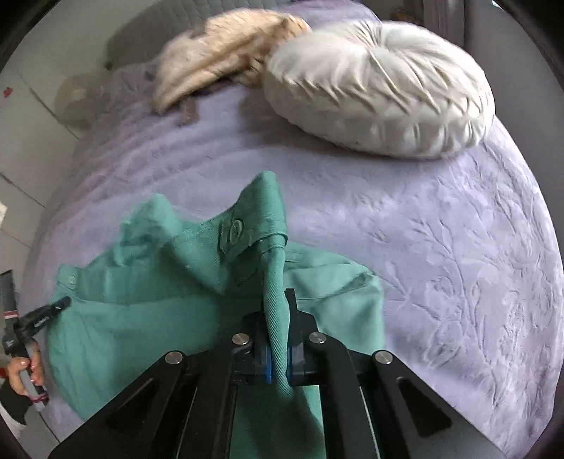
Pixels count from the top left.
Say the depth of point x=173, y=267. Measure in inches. It's about 7.0 inches away.
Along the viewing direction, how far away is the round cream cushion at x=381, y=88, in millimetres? It's 147 millimetres away.
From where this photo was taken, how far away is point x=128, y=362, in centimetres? It's about 15.4 centimetres away.
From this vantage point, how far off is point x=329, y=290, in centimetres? Roughly 14.2 centimetres from the viewpoint.
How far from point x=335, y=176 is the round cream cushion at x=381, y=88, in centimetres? Estimated: 10.2 centimetres.
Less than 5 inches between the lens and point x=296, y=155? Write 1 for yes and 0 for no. 0
